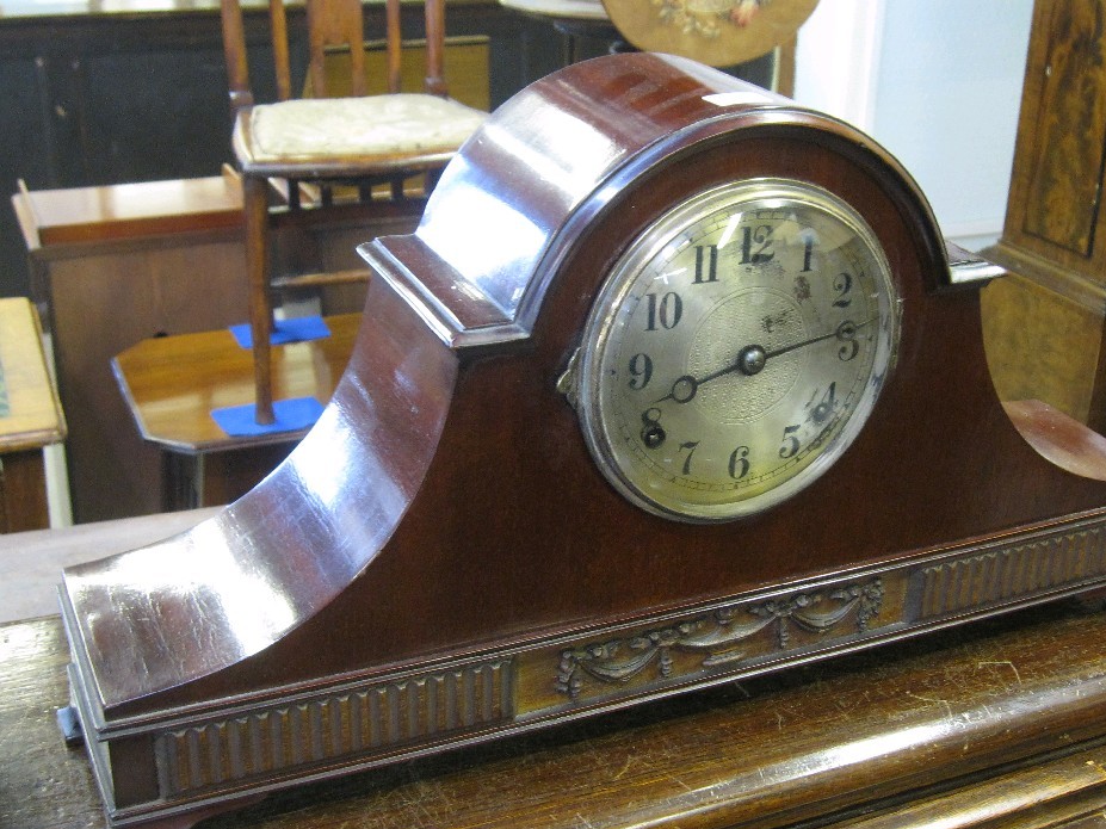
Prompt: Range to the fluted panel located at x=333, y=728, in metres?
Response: 0.922 m from the camera.

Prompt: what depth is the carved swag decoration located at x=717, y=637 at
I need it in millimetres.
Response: Roughly 999 mm.

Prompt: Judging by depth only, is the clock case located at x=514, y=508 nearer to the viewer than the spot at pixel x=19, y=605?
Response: yes

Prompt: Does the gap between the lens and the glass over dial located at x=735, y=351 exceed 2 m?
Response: no

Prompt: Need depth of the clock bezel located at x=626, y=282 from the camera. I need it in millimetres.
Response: Depth: 897 mm.

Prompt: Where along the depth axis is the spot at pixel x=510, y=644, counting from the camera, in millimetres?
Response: Roughly 941 mm from the viewpoint.

